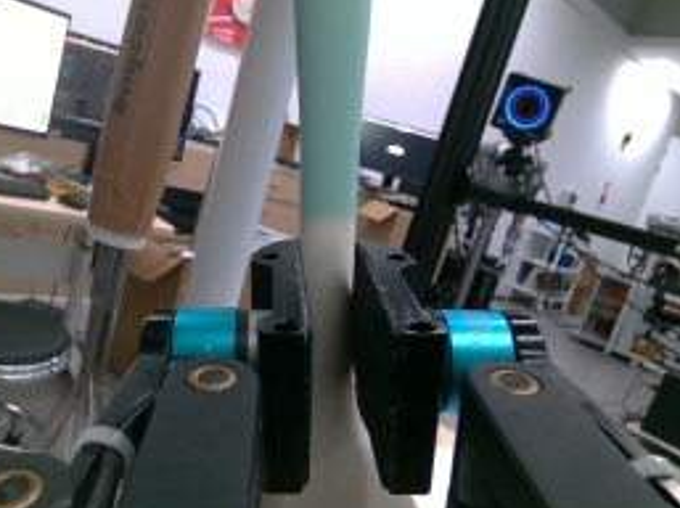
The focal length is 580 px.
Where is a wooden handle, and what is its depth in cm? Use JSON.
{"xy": [168, 6], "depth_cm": 14.1}
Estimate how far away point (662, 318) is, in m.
4.65
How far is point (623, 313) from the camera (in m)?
4.69
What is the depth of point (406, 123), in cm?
392.8
